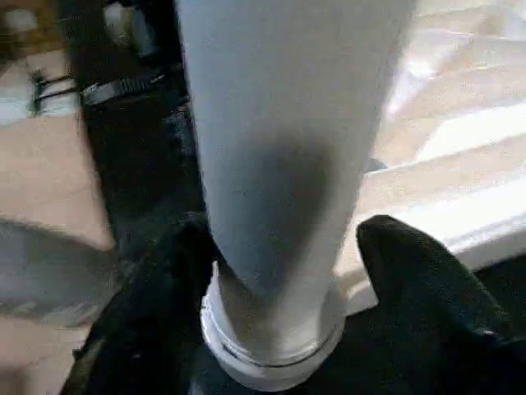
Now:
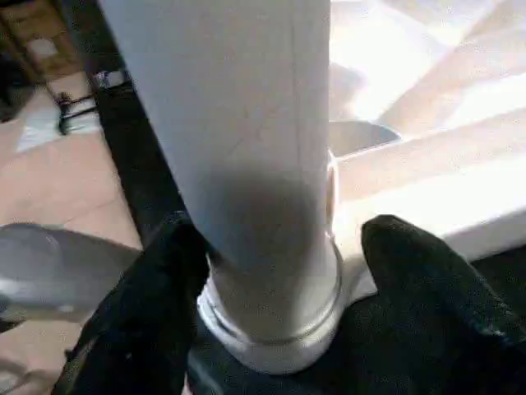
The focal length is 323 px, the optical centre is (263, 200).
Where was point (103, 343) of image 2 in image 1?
on the gripper
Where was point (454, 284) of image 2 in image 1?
on the gripper
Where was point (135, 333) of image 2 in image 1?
on the gripper
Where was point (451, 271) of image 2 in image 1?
on the gripper
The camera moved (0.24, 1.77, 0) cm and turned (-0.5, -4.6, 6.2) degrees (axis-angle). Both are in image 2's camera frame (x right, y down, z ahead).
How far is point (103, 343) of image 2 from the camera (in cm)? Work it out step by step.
In image 1: it moves with the camera, so can't triangulate
Estimated depth ≈ 5.9 cm
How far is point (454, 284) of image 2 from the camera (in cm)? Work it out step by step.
In image 1: it moves with the camera, so can't triangulate
Estimated depth ≈ 6.7 cm
